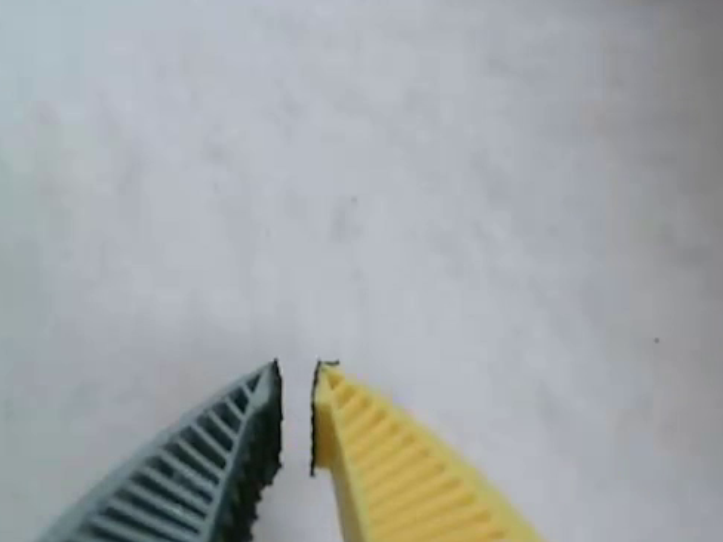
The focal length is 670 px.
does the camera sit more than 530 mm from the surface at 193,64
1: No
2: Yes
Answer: 1
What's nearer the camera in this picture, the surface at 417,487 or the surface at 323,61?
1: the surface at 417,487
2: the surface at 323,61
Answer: 1
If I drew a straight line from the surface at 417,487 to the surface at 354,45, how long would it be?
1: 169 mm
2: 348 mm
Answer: 1
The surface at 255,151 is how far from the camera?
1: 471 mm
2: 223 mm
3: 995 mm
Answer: 2
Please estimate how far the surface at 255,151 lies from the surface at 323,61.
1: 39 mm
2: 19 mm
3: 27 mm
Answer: 1
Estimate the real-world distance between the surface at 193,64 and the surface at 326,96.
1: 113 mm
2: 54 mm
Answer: 2
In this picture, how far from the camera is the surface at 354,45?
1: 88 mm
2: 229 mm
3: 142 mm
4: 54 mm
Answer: 2
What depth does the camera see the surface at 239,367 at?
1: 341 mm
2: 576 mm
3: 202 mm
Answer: 3
